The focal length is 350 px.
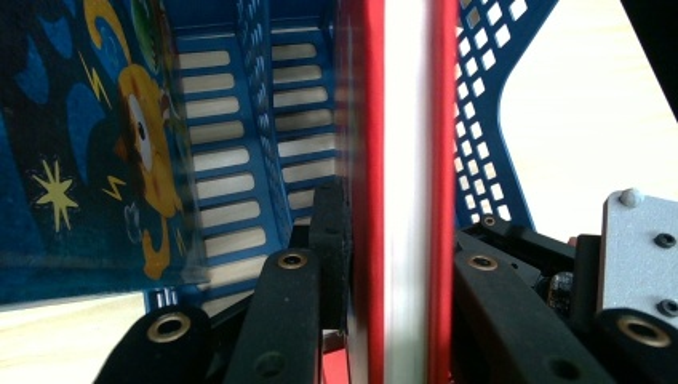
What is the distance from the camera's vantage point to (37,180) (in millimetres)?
79

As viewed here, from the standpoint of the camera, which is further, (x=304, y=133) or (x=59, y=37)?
(x=304, y=133)

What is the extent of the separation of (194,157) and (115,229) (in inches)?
7.19

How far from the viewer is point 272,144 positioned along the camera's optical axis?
217 millimetres

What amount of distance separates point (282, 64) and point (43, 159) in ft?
0.87

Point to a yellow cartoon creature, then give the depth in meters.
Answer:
(160, 159), 0.186 meters

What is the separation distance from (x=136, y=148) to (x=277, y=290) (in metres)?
0.12

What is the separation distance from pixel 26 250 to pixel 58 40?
0.212 ft

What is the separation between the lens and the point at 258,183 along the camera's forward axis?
292mm

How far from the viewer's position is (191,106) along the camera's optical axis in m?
0.30

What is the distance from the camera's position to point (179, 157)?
0.779ft

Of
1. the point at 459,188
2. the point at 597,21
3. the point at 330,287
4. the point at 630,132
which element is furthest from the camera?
the point at 597,21

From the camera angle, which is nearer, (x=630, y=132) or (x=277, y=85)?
(x=277, y=85)

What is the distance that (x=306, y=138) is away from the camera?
313 mm

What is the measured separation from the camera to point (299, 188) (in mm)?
300

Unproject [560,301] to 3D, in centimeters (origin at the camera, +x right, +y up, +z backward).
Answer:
(9.3, -4.6, -14.3)

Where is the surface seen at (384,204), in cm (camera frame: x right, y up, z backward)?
(0.7, -0.2, -5.5)

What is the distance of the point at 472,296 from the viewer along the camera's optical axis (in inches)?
2.56
